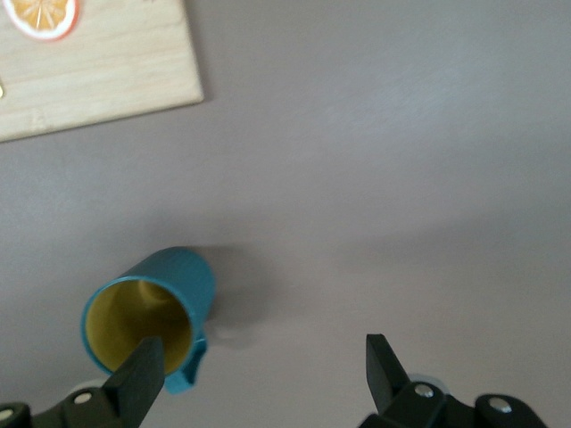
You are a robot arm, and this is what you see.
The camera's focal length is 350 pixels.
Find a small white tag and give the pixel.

no small white tag visible

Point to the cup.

(152, 315)

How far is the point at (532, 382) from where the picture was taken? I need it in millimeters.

361

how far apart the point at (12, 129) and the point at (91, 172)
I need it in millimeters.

68

